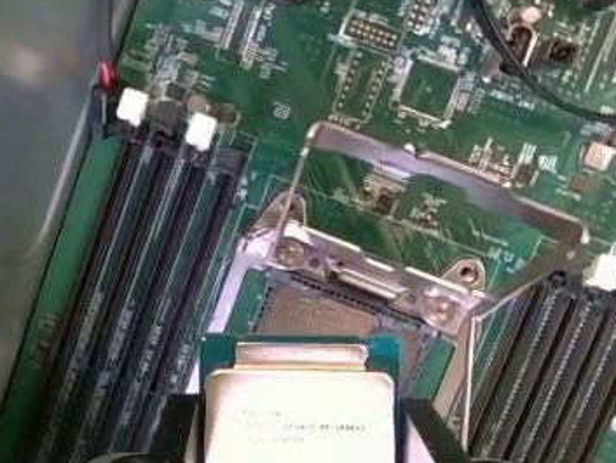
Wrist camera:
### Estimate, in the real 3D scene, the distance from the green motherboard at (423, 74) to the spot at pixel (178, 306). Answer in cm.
About 10cm.

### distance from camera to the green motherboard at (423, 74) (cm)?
About 20cm.

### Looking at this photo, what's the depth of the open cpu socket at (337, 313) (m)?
About 0.21m.

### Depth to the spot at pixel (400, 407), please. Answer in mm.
About 149mm.

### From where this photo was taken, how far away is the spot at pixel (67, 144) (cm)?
About 20cm.

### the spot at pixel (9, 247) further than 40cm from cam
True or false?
False.

